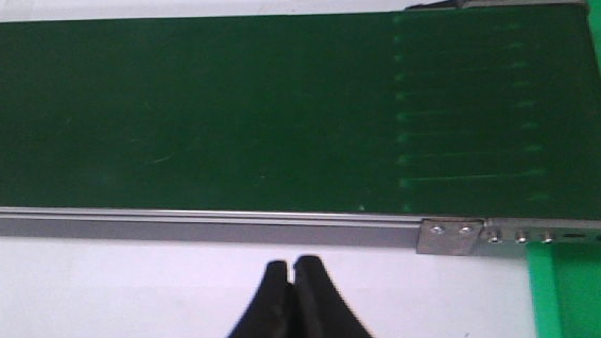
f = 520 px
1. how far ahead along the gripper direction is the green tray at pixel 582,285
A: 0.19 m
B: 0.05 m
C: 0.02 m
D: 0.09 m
A
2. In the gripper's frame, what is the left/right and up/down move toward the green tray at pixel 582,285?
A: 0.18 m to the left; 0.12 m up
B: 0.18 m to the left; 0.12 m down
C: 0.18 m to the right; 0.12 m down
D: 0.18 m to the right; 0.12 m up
C
